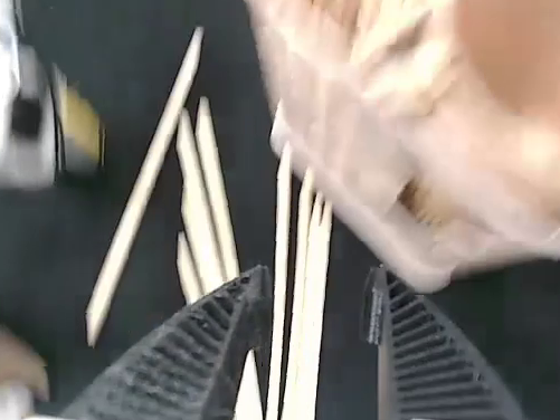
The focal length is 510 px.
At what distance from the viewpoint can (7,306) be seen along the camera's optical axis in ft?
0.994

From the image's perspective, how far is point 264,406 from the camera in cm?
28.3

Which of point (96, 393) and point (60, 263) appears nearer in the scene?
point (96, 393)

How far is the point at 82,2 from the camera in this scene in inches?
13.48

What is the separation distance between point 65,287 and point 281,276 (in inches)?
4.94

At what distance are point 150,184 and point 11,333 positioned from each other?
4.51 inches

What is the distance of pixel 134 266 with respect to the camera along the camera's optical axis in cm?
30.4

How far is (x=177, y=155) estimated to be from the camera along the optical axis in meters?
0.316

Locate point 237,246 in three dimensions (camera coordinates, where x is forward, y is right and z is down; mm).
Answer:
(302, -25, 21)

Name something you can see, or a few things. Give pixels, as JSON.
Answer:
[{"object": "brown paper cup", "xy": [553, 61]}]

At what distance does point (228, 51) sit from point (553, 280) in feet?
0.793

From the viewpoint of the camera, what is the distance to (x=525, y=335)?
28.3cm

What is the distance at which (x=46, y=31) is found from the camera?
339 millimetres

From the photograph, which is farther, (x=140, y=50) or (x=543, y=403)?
(x=140, y=50)

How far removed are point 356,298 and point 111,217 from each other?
0.154 m

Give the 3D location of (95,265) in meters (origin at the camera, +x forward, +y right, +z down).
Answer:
(0.305, -0.108, 0.032)

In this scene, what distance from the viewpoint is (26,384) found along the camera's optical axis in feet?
0.943

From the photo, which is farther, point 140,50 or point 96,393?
point 140,50
